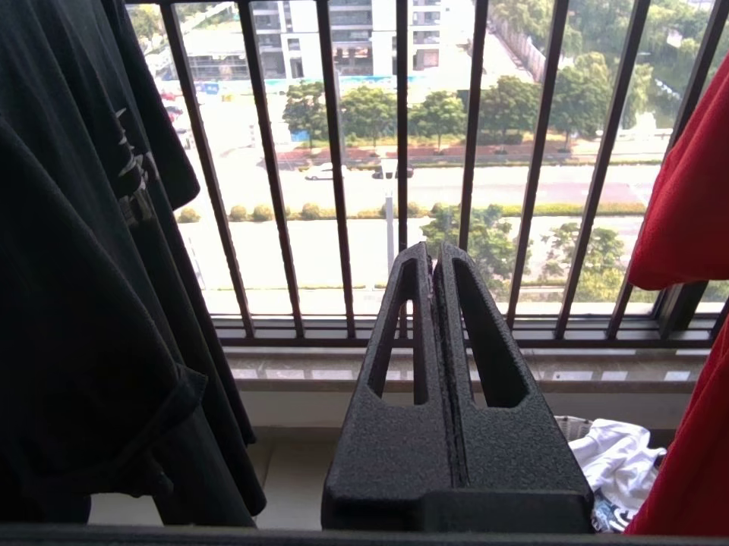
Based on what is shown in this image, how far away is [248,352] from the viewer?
4.287ft

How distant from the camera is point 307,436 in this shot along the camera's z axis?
1357 mm

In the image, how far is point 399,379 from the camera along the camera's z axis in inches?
44.44

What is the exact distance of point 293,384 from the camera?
1.240 metres

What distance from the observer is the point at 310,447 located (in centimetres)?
136.4

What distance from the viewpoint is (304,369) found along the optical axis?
1.254 metres

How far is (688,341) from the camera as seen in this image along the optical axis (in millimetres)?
1134

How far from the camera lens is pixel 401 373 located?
3.703ft

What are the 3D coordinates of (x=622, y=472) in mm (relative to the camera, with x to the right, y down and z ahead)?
(478, 369, 890)

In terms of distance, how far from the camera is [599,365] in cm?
120.1
